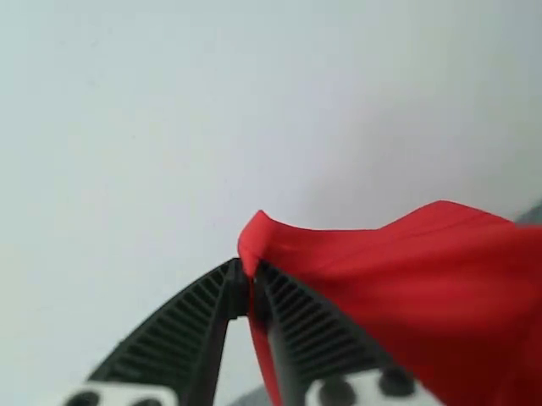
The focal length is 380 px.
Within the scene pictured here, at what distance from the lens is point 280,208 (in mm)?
290

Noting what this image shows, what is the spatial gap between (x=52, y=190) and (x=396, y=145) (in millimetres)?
245

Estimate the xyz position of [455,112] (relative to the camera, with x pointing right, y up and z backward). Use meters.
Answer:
(0.141, 0.069, -0.292)

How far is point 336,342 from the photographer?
8.9cm

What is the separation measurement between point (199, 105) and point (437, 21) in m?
0.171

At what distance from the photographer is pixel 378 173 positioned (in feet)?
0.968

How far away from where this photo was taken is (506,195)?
13.20 inches

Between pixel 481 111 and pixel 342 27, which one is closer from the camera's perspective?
pixel 342 27

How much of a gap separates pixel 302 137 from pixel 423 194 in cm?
11.7

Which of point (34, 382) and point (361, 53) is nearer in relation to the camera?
point (361, 53)

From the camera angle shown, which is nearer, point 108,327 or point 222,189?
point 222,189

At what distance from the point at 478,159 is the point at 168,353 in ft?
1.001

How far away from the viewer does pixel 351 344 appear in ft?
0.290

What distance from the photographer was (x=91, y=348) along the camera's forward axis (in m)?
0.315

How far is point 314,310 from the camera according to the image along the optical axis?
10.2 cm

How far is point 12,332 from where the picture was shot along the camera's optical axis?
29.1 centimetres

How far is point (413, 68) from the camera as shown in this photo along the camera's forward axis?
0.271 meters

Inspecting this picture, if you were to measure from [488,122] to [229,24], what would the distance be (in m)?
0.212

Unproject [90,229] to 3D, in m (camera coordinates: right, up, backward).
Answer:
(-0.125, -0.018, -0.268)

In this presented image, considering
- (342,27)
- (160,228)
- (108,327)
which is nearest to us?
(342,27)

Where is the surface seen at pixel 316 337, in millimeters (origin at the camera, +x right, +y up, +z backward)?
(11, -32, -92)

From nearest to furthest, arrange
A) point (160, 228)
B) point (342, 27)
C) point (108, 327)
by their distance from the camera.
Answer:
point (342, 27) → point (160, 228) → point (108, 327)

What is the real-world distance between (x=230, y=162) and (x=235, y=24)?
88 mm
